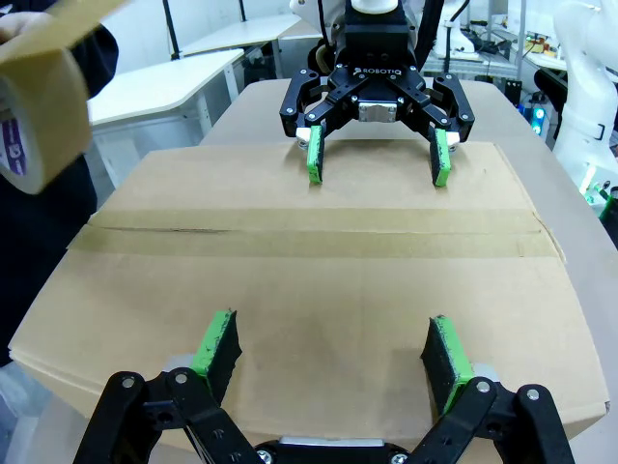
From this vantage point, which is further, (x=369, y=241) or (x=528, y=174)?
(x=528, y=174)

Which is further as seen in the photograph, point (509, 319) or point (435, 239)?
point (435, 239)

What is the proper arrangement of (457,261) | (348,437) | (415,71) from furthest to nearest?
(415,71) → (457,261) → (348,437)

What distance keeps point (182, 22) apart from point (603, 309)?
7.608 ft

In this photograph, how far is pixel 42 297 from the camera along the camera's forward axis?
7.46 inches

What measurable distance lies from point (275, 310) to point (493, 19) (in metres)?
2.517

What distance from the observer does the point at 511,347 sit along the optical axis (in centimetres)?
13.5

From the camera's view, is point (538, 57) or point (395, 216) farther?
point (538, 57)

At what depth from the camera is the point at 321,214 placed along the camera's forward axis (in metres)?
0.232

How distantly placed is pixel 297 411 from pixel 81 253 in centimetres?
20.3

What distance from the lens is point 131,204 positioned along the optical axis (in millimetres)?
271

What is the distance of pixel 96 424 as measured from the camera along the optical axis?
0.071m

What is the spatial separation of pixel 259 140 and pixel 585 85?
58.7cm

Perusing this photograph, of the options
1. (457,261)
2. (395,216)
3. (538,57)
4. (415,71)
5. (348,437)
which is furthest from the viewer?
(538,57)

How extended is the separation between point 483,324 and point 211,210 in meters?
0.193

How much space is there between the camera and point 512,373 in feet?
0.411

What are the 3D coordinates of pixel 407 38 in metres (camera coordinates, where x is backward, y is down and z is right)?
(-0.249, -0.163, 0.081)

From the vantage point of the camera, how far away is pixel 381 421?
0.124m

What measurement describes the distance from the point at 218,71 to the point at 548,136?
1936 mm

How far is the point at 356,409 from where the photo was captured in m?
0.128

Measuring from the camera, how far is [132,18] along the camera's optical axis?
4.678ft

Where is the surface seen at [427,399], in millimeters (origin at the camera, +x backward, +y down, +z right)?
(-126, 66, 48)

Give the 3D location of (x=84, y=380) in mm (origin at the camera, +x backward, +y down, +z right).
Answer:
(-145, 74, -116)
